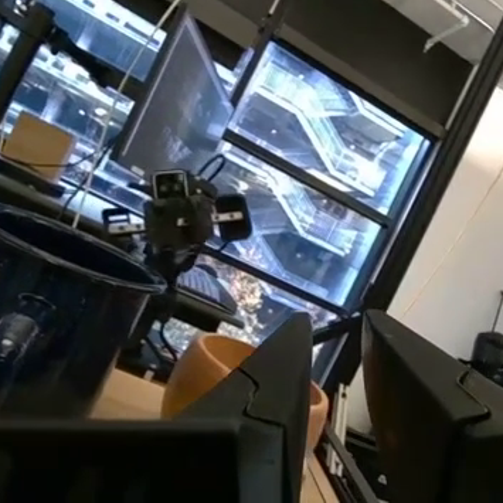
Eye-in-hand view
For the TCP to aim directly at the stubby handle, the required in-plane correction is 117 mm left and 35 mm down.
The gripper's remaining advance to be level with the stubby handle is 60 mm.
